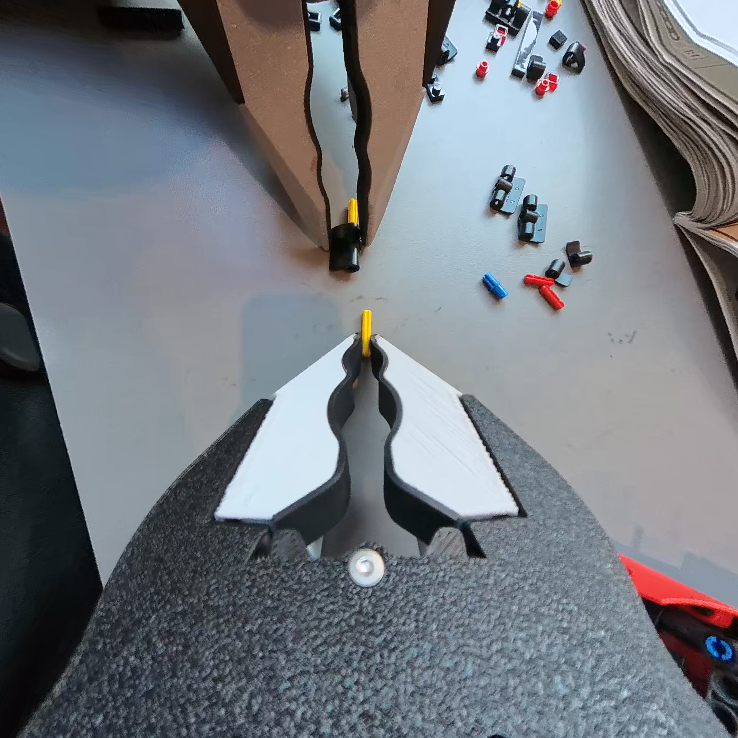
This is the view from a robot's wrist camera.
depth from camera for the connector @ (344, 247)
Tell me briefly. Around 15.4 cm.
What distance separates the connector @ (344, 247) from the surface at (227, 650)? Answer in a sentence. It's about 15.0 cm.
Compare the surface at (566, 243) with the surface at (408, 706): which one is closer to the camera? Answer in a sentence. The surface at (408, 706) is closest.
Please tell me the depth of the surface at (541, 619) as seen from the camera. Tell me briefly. 4.6 cm or so.
